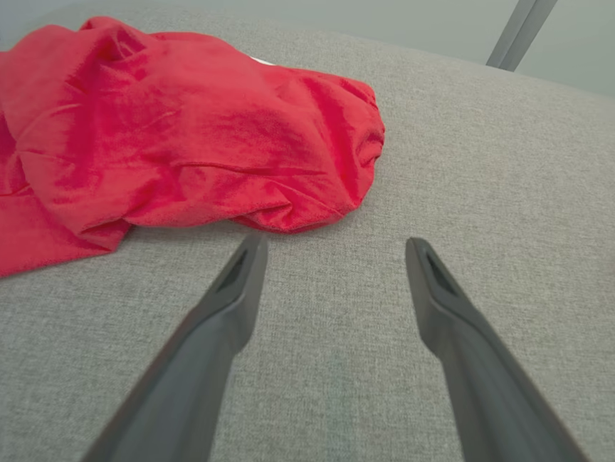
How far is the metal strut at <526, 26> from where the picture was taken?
Maybe 60.1 centimetres.
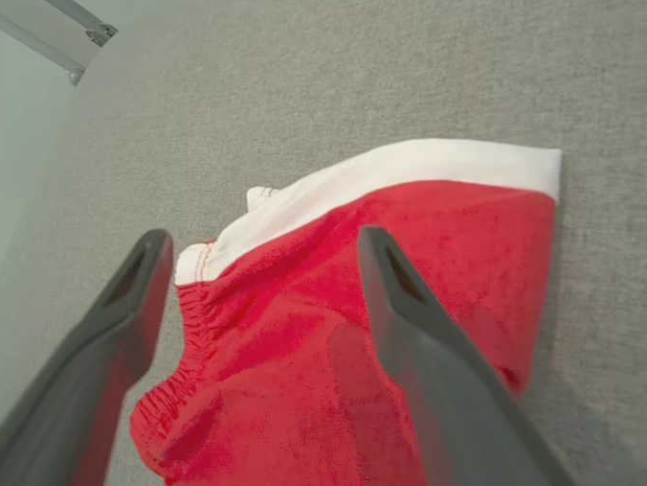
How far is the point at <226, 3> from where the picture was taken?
Maybe 34.2 centimetres.
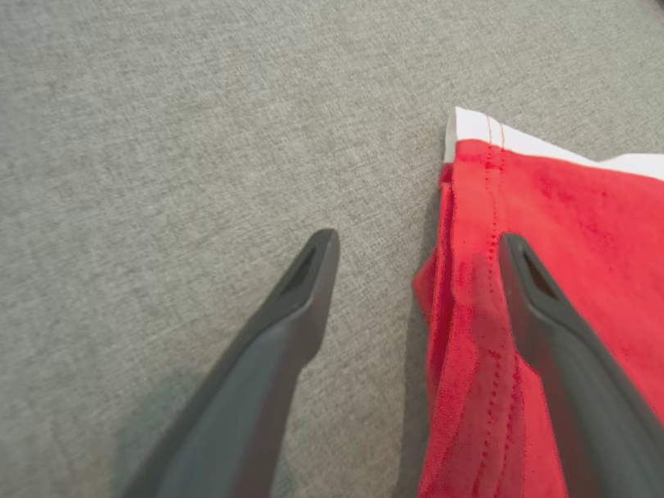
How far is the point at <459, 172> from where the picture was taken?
Maybe 13.2 centimetres.
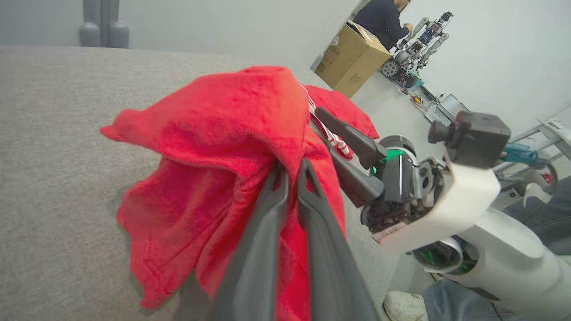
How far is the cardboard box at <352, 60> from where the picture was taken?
Maybe 108.8 centimetres.
